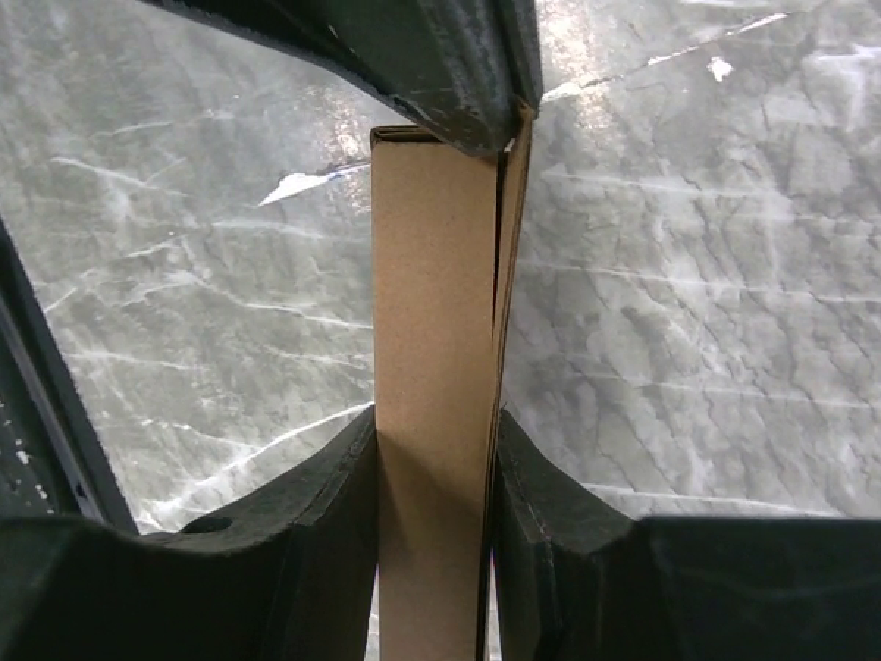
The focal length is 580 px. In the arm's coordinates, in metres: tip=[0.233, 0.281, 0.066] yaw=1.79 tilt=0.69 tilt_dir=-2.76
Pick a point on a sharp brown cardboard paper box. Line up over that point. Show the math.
Sharp brown cardboard paper box: pixel (444, 204)
Where the gripper would land: (436, 420)
Error right in the image ≈ 0.007 m
Error up in the image ≈ 0.053 m
Image right, in the arm's axes = (cos(yaw), sin(yaw)) = (cos(1.79), sin(1.79)) = (-0.217, 0.976)
Image up, in the arm's axes = (-sin(yaw), cos(yaw)) = (-0.976, -0.217)
Move = error right × image right + error up × image up = 0.007 × (-0.217, 0.976) + 0.053 × (-0.976, -0.217) = (-0.053, -0.005) m
Goal = tip + move = (0.233, 0.281) + (-0.053, -0.005) = (0.180, 0.276) m
Distance to move = √((-0.053)² + (-0.005)²) = 0.053 m
Lined up to begin with (within 0.02 m)? 0.053 ≥ 0.02, so no
